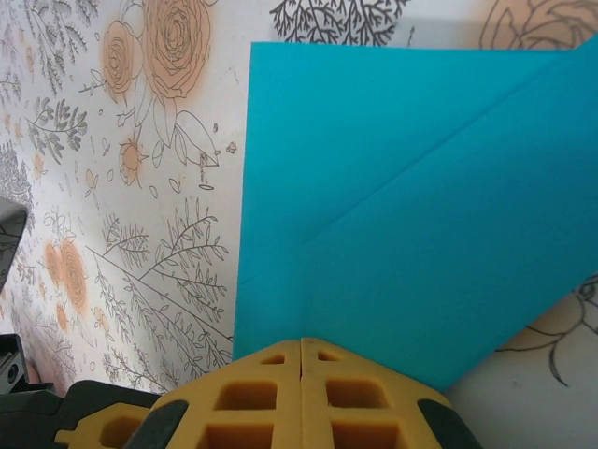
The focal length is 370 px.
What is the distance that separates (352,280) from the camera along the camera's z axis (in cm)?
8.0

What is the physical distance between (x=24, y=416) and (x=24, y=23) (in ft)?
0.73

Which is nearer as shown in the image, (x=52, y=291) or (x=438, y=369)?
(x=438, y=369)

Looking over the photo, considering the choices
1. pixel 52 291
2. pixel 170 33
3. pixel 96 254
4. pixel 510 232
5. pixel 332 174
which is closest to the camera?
pixel 510 232

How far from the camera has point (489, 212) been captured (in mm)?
59

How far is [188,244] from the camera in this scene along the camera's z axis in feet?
0.42

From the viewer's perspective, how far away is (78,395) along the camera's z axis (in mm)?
104

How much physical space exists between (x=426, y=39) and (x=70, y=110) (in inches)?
7.30

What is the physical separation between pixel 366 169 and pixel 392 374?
4.1 cm

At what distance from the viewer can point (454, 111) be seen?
6.0 cm

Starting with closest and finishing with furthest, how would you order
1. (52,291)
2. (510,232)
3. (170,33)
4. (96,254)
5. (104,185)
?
(510,232) → (170,33) → (104,185) → (96,254) → (52,291)

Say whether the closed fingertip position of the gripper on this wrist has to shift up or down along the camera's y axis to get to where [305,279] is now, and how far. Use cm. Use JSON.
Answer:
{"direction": "up", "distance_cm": 2.1}

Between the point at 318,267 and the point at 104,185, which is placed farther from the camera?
the point at 104,185

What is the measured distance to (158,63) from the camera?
12.2 centimetres

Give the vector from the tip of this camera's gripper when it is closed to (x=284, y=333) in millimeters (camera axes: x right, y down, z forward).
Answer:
(-5, -5, 4)

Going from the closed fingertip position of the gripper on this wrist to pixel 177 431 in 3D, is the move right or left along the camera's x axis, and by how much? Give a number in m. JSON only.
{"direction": "left", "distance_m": 0.019}

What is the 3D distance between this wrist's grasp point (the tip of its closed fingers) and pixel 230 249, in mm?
38

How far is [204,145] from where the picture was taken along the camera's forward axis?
11.2 cm

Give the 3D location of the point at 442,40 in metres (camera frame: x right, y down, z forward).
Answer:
(0.024, -0.031, 0.062)

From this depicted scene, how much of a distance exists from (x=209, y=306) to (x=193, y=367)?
0.103 feet

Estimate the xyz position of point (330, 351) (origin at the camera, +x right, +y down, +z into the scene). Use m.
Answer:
(0.007, 0.029, 0.083)

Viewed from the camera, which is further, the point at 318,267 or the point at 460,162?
the point at 318,267

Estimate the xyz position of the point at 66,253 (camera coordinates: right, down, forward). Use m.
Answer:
(-0.144, 0.018, 0.226)

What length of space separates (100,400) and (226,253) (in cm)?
5.5

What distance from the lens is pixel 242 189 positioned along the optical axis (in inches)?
3.90

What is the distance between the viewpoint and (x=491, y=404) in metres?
0.07

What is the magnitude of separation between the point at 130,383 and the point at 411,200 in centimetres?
18.1
